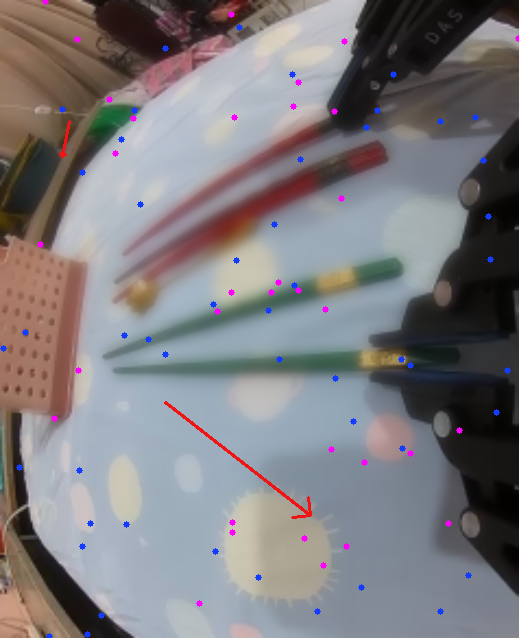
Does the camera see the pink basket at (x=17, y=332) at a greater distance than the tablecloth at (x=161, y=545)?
yes
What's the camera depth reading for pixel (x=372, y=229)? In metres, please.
~0.146 m
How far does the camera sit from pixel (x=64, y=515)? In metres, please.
~0.271 m
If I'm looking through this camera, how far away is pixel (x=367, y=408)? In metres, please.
~0.126 m
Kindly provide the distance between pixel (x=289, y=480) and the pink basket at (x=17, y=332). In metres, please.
~0.299 m
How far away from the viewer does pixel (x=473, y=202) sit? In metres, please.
~0.062 m
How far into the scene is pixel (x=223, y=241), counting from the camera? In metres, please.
~0.204 m
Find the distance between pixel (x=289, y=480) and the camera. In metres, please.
~0.137 m
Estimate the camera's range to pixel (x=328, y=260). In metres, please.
~0.157 m
